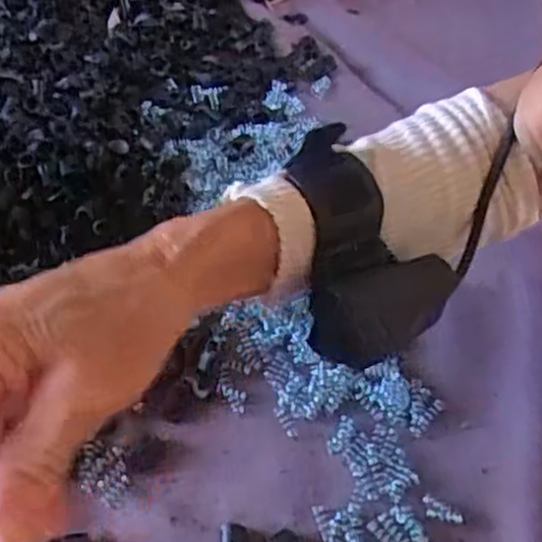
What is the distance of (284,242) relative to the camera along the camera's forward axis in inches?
11.67

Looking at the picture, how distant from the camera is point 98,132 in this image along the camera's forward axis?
1.478 ft

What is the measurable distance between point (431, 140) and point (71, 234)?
209 mm

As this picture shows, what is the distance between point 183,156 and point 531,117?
224 mm

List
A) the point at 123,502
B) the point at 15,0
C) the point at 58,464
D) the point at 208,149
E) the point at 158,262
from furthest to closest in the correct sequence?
the point at 15,0 > the point at 208,149 > the point at 123,502 > the point at 158,262 > the point at 58,464

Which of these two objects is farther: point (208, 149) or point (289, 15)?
point (289, 15)

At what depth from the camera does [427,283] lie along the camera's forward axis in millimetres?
331

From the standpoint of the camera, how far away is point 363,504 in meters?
0.366

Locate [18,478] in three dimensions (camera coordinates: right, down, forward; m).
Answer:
(-0.075, 0.060, 0.213)

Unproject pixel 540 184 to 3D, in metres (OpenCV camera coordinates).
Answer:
(0.132, -0.045, 0.360)

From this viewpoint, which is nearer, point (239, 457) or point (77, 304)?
point (77, 304)

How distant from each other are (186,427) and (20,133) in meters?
0.210

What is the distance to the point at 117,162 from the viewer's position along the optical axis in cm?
44.0

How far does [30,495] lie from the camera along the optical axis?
21.3cm

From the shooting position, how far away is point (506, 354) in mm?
408

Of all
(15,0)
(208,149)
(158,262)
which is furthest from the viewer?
(15,0)

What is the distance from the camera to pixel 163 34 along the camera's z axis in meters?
0.527

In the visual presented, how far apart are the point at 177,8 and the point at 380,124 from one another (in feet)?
0.625

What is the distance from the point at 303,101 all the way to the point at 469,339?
207mm

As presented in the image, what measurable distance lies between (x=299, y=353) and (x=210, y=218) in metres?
0.150

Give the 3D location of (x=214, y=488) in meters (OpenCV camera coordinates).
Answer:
(-0.030, 0.107, 0.372)

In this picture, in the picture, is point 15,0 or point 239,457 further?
point 15,0

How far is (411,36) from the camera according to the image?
0.550 m
